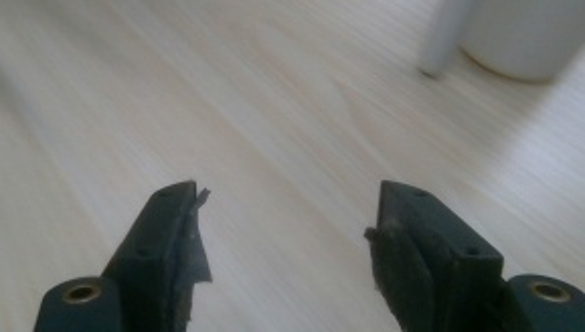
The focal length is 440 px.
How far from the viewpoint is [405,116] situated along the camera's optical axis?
0.241 m

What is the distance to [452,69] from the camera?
10.87 inches

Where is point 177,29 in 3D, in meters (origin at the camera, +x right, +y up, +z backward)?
(-0.071, 0.084, -0.267)

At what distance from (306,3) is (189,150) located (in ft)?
0.526

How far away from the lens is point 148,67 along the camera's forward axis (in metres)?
0.239

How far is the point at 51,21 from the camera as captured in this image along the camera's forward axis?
257 millimetres

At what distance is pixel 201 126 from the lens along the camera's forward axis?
0.702 feet

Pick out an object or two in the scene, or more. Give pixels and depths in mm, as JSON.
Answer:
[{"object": "mug", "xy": [549, 5], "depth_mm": 241}]

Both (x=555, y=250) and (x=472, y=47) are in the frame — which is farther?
(x=472, y=47)

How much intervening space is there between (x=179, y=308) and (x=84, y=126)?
0.515 ft

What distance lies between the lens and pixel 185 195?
90 mm

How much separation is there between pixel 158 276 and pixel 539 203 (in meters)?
0.197

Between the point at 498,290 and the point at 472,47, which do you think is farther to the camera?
the point at 472,47

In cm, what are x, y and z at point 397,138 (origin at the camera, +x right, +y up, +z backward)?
(5.2, 1.3, -22.8)

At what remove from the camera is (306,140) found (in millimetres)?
218

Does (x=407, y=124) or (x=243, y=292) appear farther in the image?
(x=407, y=124)

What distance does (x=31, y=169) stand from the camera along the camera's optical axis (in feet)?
0.597

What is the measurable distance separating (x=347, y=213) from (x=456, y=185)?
5.7 cm
